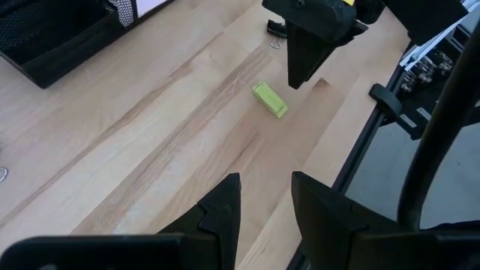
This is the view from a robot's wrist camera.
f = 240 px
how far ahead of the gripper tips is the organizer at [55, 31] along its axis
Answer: 17.6 cm
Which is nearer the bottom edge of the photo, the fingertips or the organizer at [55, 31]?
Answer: The fingertips
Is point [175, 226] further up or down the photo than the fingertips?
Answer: Down
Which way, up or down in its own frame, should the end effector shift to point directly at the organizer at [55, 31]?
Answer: Up
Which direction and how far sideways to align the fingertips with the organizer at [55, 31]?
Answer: Left: 20.5 cm
